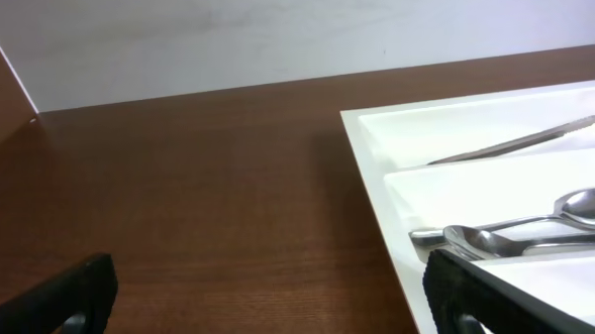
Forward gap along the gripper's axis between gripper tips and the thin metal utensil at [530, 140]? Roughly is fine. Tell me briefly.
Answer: Estimated 26 centimeters.
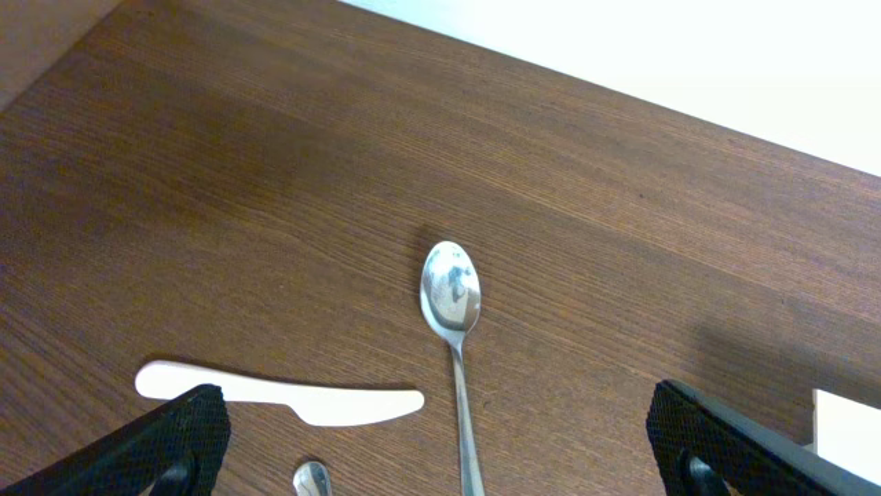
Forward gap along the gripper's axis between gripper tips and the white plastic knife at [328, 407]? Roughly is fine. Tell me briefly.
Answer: Estimated 13 centimeters.
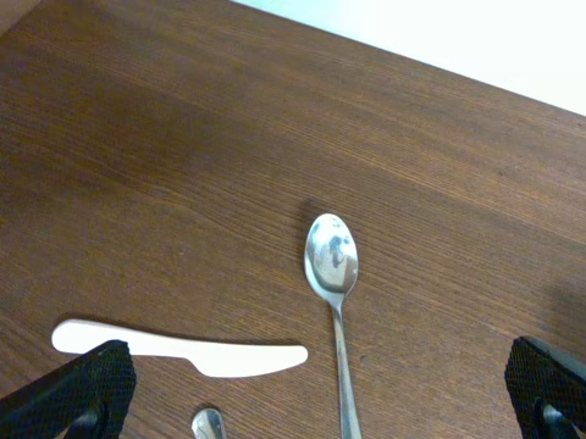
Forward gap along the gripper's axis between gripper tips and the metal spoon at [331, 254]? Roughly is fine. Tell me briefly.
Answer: Estimated 18 centimeters.
